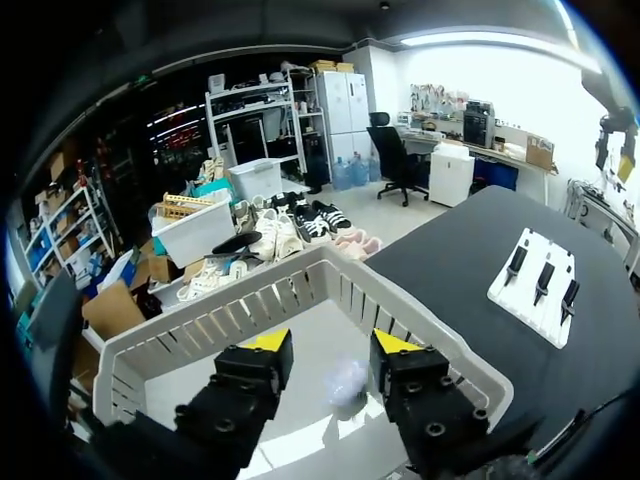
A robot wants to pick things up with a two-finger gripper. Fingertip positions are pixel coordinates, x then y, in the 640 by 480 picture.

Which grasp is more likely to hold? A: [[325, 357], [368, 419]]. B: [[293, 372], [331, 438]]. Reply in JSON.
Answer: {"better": "A", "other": "misses"}

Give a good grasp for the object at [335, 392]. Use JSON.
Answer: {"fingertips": [[317, 392], [378, 381]]}

